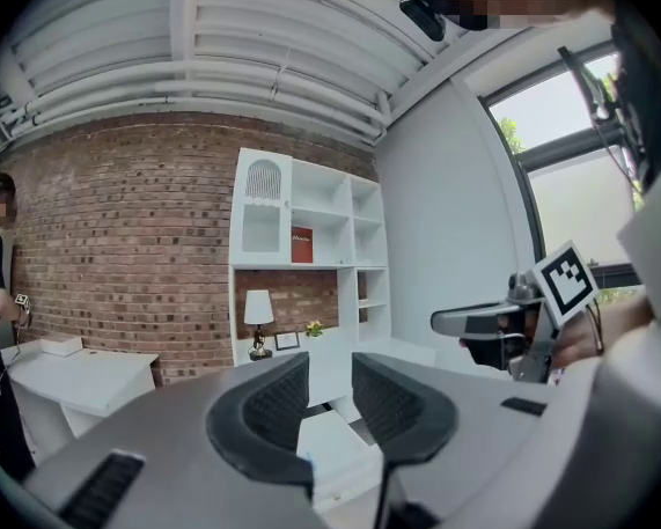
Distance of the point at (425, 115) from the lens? 1189 mm
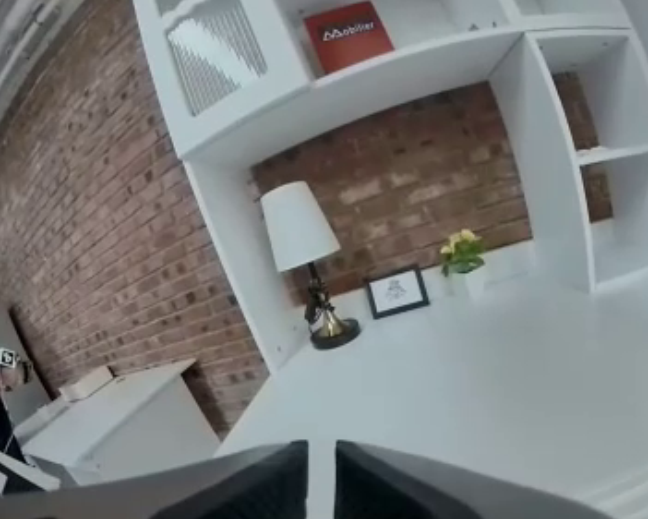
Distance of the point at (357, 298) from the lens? 780 mm
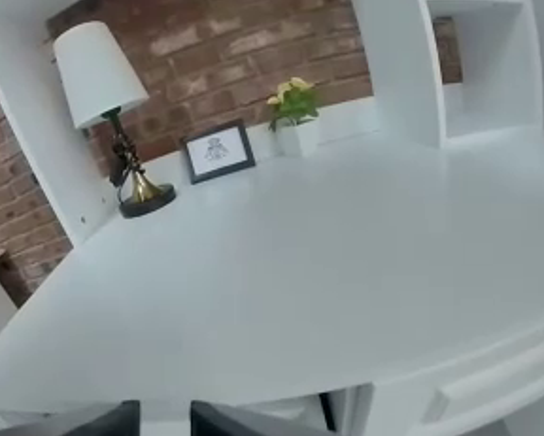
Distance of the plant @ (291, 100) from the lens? 605 mm
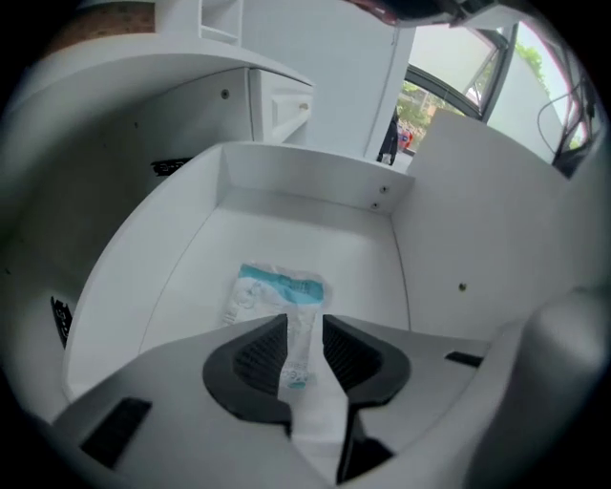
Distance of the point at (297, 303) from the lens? 130 mm
